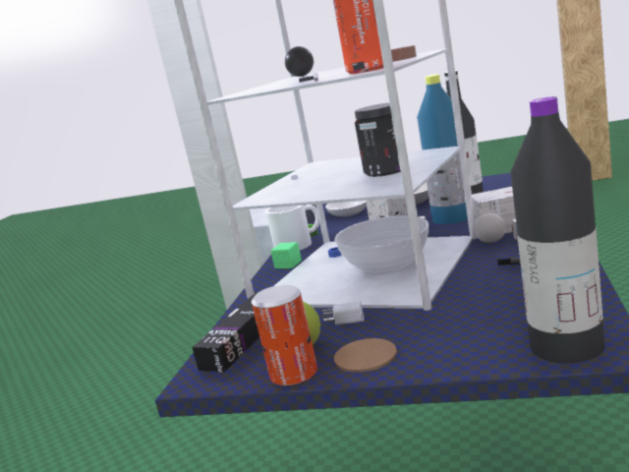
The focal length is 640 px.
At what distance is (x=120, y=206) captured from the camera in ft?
19.15

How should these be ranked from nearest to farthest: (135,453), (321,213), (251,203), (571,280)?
(571,280) < (251,203) < (321,213) < (135,453)

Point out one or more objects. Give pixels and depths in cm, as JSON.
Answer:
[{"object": "mug", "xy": [291, 224], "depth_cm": 139.3}, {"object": "bowl", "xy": [377, 236], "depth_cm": 125.3}]

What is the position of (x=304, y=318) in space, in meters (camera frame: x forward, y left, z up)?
(0.841, 0.014, -0.108)

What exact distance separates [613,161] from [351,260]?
3.38m

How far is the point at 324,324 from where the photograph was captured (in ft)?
3.32

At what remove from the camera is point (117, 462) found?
189.2cm

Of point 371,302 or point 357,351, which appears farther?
point 371,302

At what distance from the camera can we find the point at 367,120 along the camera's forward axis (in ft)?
3.51

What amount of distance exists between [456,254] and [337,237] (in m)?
0.22

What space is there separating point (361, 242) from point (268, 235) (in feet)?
4.55

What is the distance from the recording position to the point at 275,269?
131.7 cm

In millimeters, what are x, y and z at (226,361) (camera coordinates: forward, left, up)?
(931, 128, -182)

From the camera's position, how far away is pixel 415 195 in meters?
1.52

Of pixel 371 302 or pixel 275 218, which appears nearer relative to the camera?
pixel 371 302

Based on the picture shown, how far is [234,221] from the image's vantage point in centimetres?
109.9

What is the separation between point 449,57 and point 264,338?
25.09 inches

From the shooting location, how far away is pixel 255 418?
1.97 meters
